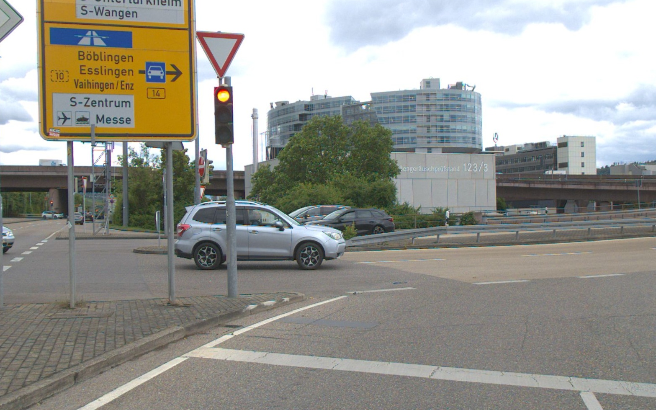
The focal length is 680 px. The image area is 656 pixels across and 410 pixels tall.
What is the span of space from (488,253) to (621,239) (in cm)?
969

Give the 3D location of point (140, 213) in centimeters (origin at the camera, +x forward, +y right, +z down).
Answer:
(6348, -1772, 77)

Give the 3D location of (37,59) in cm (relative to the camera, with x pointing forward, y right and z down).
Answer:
(952, -413, -198)

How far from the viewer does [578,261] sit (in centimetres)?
1922

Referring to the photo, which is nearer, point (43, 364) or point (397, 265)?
point (43, 364)

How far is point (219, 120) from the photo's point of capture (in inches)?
428

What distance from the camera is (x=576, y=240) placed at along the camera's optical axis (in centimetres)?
2896

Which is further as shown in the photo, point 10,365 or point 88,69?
point 88,69

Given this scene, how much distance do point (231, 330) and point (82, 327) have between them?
177 cm

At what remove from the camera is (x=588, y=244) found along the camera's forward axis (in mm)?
26492

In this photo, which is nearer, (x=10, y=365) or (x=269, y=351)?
(x=10, y=365)

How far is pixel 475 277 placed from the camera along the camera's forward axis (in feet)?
49.7

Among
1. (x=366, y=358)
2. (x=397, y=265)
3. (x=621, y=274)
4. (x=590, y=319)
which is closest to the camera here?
(x=366, y=358)

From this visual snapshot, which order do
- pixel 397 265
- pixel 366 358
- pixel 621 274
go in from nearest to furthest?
1. pixel 366 358
2. pixel 621 274
3. pixel 397 265

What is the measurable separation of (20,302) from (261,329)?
5.08m

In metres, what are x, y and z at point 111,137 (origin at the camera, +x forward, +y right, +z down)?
(9.88, -3.20, -0.95)

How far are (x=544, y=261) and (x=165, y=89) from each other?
13.2 metres

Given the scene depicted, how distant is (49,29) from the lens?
9.61 meters

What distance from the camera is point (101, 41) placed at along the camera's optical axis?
9832 millimetres

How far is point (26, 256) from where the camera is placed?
71.9 feet

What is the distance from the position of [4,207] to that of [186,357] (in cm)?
453

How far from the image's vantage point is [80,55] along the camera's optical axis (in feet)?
32.0

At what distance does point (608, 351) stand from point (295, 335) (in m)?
3.50
